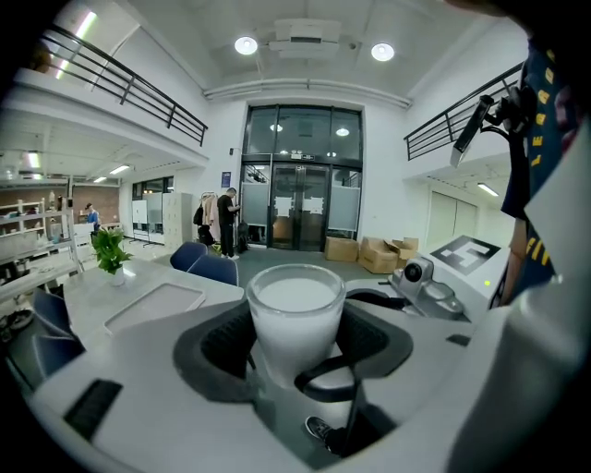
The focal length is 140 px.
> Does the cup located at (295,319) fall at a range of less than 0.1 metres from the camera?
Yes.
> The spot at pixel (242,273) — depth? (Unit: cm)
The camera is 239.6 centimetres from the spot at pixel (242,273).
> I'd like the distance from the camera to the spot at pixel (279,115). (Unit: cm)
349.7 centimetres, roughly.
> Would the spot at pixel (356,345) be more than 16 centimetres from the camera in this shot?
No.
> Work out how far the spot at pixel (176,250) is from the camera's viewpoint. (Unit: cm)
Around 103.5 centimetres.
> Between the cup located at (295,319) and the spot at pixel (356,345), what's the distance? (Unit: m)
0.052 metres
